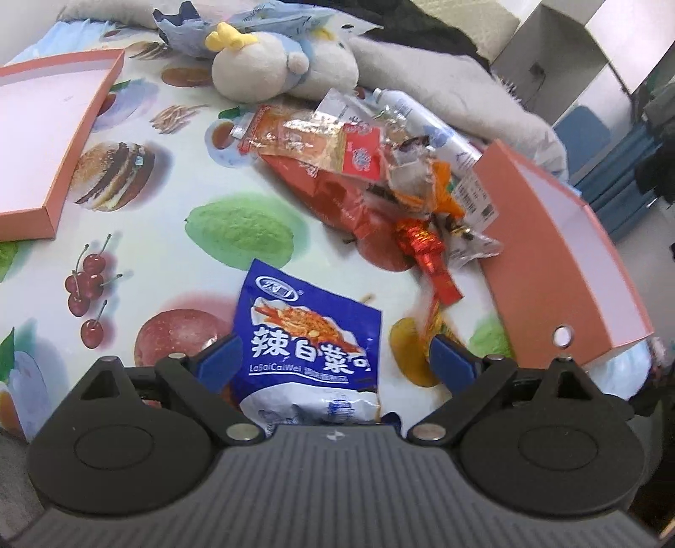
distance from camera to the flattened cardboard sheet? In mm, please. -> Can't see any flattened cardboard sheet.
